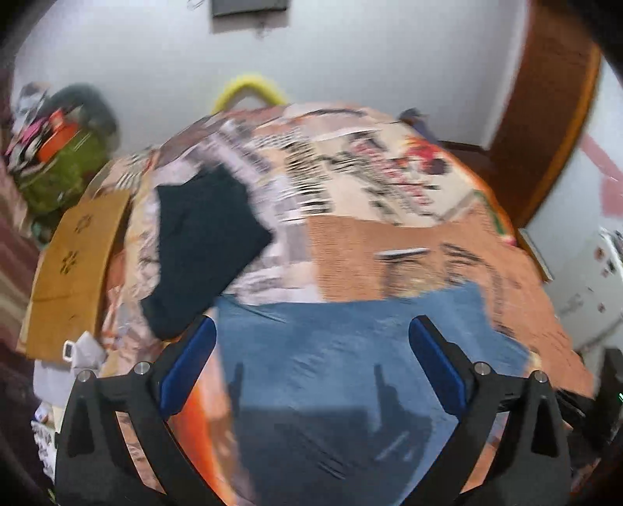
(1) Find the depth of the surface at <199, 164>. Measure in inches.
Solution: 21.3 in
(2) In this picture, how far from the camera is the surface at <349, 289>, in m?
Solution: 0.296 m
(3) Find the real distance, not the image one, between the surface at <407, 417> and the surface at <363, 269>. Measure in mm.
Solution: 197 mm
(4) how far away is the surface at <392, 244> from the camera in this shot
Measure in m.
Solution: 0.370 m
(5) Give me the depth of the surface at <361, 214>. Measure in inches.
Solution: 14.8 in
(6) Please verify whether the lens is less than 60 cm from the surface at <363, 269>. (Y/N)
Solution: Y
